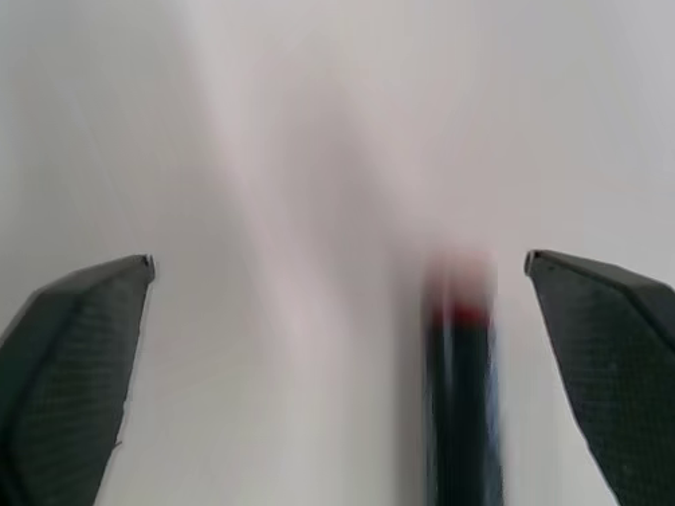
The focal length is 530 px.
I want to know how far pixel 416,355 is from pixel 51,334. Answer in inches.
3.6 in

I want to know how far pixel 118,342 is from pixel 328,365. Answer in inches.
2.4 in

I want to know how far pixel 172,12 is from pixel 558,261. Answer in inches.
5.2 in

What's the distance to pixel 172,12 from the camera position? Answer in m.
0.155 m

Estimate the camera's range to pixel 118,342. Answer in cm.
8.4 cm

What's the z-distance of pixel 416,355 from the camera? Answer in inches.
5.4 in

